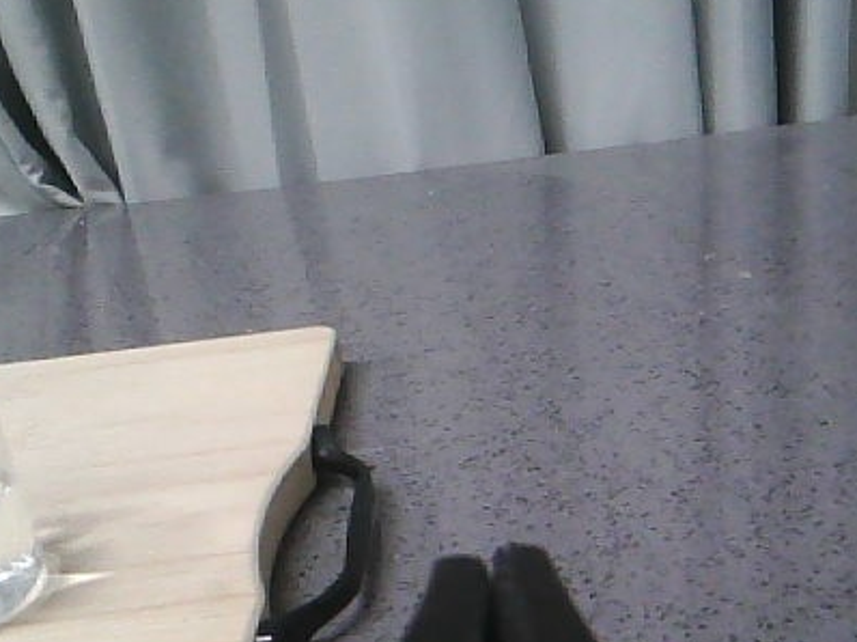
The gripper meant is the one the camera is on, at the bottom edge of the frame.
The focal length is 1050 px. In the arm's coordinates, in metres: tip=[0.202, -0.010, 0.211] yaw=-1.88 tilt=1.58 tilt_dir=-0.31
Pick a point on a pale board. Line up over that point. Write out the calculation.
Pale board: pixel (130, 580)
Spot straight below the gripper: below the picture
Gap right in the picture ≈ -0.106 m
Gap up in the picture ≈ 0.134 m
Picture right, in the arm's axes = (cos(yaw), sin(yaw)) = (cos(-1.88), sin(-1.88)) = (-0.304, -0.953)
Picture up, in the arm's axes = (-sin(yaw), cos(yaw)) = (0.953, -0.304)
Move = gap right × picture right + gap up × picture up = -0.106 × (-0.304, -0.953) + 0.134 × (0.953, -0.304) = (0.160, 0.060) m
Target = tip + move = (0.202, -0.010) + (0.160, 0.060) = (0.362, 0.050) m
Distance to move = √(0.160² + 0.060²) = 0.171 m
Lined up to begin with (within 0.02 m)? 0.171 ≥ 0.02, so no
